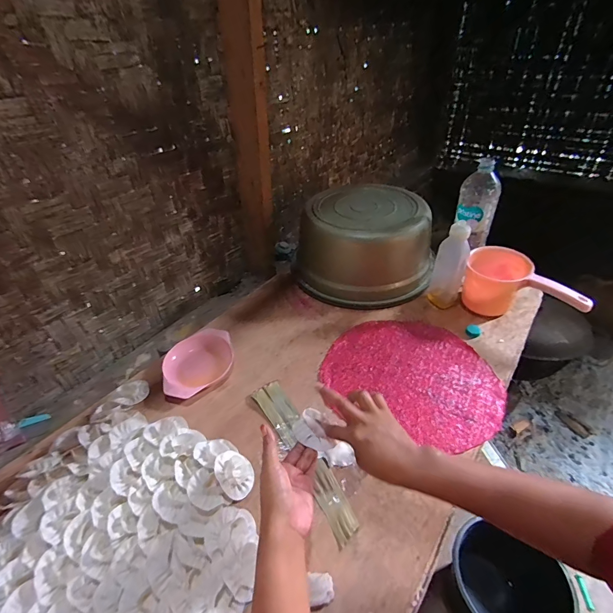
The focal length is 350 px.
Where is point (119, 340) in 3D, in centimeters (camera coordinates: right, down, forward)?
(-48.1, 8.8, 89.6)

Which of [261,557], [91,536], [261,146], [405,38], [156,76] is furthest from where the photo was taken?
[405,38]

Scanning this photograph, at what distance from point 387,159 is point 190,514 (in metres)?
1.627

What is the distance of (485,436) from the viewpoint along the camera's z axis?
24.05 inches

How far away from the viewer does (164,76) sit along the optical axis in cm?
72.4

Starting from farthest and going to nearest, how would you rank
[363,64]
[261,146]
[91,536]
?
[363,64], [261,146], [91,536]

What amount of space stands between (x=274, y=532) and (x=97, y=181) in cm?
72.5

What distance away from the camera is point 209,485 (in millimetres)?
546

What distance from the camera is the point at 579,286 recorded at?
1823 millimetres

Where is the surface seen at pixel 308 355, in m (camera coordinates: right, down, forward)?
(0.004, 0.110, 0.787)

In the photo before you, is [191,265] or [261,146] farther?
[191,265]

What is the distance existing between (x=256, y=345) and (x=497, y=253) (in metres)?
0.630

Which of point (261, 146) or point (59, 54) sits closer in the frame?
point (59, 54)

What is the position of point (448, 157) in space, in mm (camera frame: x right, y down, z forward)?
(788, -827, 1926)

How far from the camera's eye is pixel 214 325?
0.889 meters

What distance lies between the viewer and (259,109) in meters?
0.825

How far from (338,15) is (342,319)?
0.888m

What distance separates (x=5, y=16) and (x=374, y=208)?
770mm

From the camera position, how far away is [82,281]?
0.773 metres

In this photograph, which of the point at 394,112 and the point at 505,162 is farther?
the point at 505,162

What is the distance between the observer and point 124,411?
0.675 metres

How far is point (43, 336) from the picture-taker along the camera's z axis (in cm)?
75.4

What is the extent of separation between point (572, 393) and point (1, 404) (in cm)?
218.3
